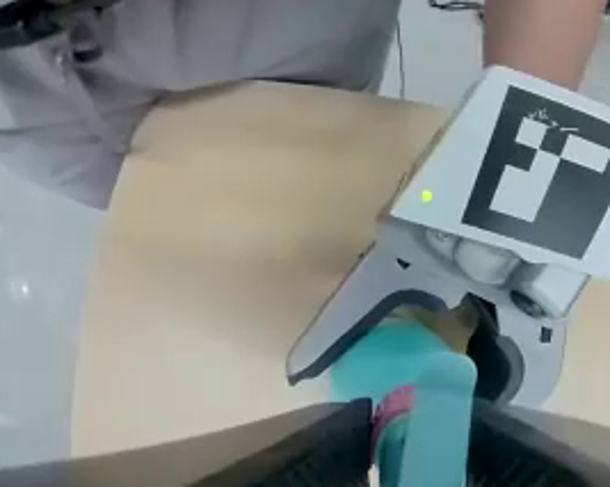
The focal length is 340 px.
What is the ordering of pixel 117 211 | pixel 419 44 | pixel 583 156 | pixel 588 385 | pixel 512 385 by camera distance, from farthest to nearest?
pixel 419 44 > pixel 117 211 > pixel 588 385 > pixel 512 385 > pixel 583 156

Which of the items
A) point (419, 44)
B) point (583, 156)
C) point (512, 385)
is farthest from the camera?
point (419, 44)

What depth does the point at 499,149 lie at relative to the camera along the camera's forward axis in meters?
0.103

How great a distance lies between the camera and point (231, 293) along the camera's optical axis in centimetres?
29.7

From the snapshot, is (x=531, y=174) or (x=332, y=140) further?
(x=332, y=140)

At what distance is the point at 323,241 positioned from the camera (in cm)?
28.8

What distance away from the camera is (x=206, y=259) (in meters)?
0.306

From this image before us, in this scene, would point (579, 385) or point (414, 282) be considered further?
point (579, 385)

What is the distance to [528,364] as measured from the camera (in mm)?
148

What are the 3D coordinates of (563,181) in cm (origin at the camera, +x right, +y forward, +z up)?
(8.8, 9.6, 2.2)

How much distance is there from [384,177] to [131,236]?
0.237 m

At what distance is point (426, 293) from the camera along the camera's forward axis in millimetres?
158

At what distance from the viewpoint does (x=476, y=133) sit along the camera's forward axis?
0.344ft

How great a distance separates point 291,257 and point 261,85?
0.564 ft

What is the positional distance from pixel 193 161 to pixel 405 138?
0.196 meters

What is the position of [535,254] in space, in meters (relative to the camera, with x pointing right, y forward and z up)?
(0.086, 0.110, -0.005)

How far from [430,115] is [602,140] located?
220mm

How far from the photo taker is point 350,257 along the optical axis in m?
0.280

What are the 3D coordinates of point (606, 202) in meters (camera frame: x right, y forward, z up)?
(0.106, 0.091, 0.015)

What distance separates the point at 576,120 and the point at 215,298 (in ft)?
0.926

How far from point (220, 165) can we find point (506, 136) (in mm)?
266

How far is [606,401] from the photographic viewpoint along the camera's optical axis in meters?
0.219
